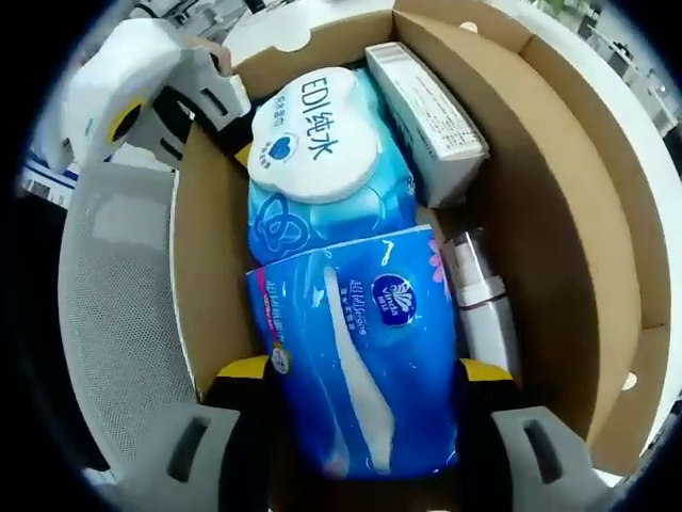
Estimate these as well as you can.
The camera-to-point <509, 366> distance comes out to 3.7 inches.
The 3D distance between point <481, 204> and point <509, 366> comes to 3.6 inches.
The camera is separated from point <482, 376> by 3.1 inches.
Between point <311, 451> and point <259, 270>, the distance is 3.7 inches.
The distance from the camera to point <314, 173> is 3.8 inches.
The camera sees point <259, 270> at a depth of 4.0 inches.
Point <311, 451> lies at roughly 3.1 inches from the camera.
